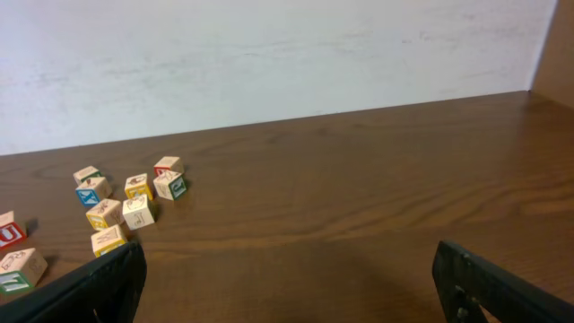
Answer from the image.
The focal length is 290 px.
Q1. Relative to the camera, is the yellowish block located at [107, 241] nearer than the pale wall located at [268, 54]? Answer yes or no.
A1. yes

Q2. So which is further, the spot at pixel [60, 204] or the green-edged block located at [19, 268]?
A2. spot at pixel [60, 204]

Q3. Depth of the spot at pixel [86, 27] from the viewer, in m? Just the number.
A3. 0.514

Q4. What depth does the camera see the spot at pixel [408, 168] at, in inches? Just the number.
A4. 16.5

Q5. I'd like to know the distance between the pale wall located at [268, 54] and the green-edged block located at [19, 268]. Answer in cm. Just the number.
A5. 47.1

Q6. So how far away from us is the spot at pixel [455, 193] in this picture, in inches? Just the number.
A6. 14.2

